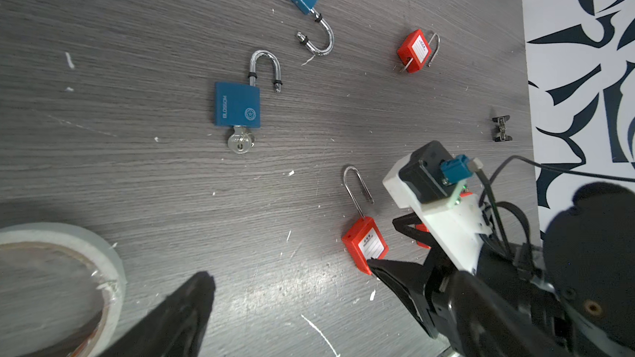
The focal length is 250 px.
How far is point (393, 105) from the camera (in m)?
0.34
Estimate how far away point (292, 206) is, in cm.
24.7
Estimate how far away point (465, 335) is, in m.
0.09
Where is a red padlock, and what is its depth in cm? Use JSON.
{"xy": [414, 50], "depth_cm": 34.4}
